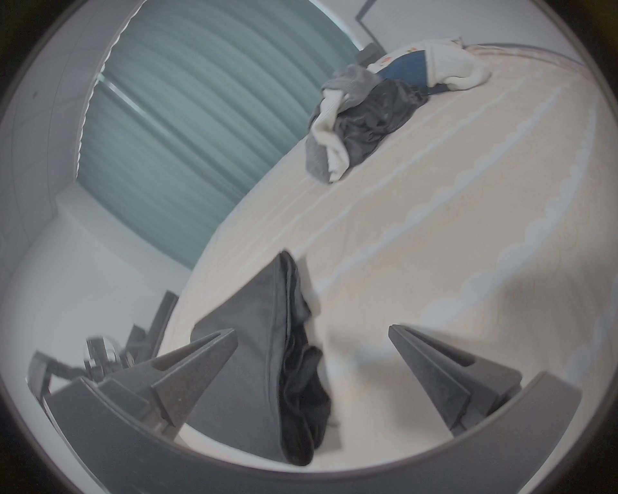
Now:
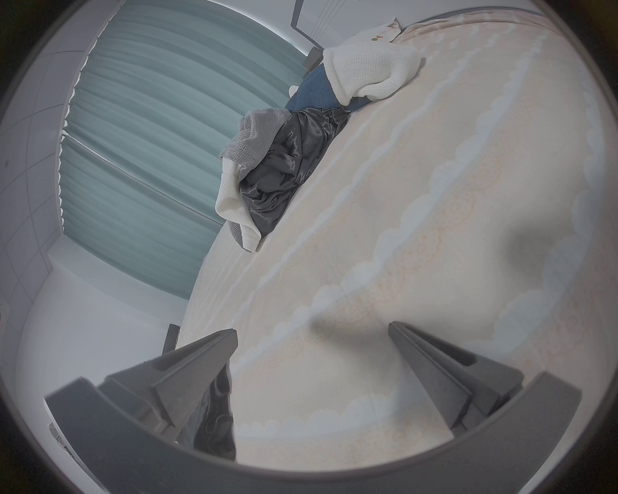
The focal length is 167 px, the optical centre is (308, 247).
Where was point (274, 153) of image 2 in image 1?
[369, 102]
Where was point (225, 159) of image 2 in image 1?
[330, 91]
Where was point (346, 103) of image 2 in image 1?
[431, 85]
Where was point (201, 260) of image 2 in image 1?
[212, 229]
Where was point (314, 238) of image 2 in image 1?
[435, 152]
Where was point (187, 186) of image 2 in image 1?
[216, 150]
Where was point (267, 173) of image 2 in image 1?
[367, 112]
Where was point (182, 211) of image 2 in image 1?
[204, 174]
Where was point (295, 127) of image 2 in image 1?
[388, 89]
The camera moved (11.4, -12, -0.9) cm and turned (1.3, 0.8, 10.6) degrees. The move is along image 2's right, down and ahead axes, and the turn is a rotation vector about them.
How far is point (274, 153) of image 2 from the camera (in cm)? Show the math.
Match in image 1: (369, 102)
Lens distortion: too large to triangulate
Estimated depth ≈ 24.7 cm
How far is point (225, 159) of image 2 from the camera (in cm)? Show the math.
Match in image 1: (330, 91)
Lens distortion: too large to triangulate
Estimated depth ≈ 22.9 cm
